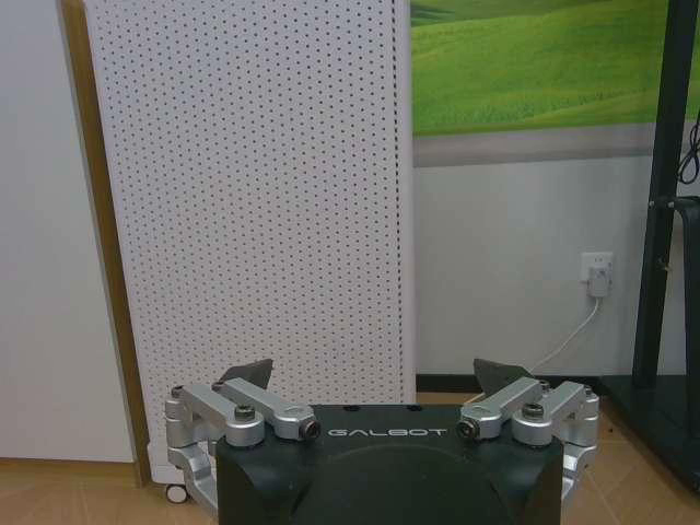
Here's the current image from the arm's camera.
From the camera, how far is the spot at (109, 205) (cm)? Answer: It's about 85.2cm away.
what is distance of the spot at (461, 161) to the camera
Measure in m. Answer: Roughly 1.198m.
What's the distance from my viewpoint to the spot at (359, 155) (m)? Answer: Approximately 0.715m.
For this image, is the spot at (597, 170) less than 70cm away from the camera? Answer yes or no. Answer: No
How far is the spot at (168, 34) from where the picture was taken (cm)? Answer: Depth: 71.1cm.
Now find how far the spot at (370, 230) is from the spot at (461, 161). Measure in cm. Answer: About 58.2cm apart.
